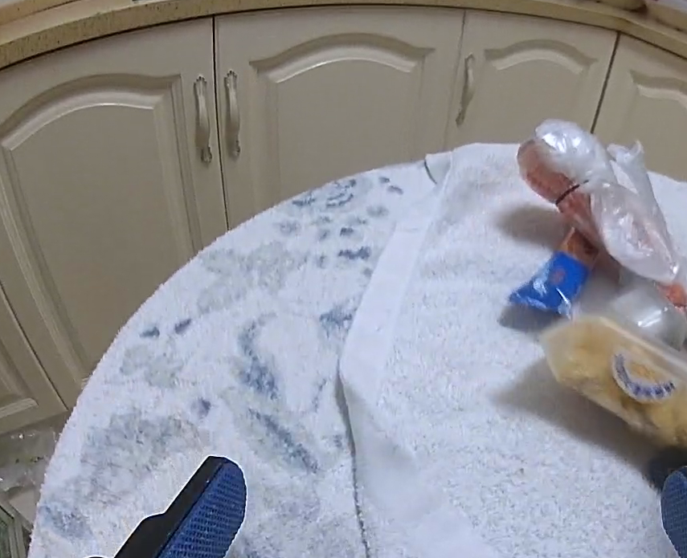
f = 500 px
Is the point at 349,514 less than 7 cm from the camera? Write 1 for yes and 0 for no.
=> 0
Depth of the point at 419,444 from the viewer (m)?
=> Approx. 0.190 m
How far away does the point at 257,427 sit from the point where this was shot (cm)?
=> Approx. 19.8 cm
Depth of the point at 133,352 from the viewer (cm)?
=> Approx. 23.0 cm
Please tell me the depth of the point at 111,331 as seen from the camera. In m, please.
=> Approx. 0.908 m
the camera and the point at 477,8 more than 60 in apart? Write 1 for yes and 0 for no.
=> 0
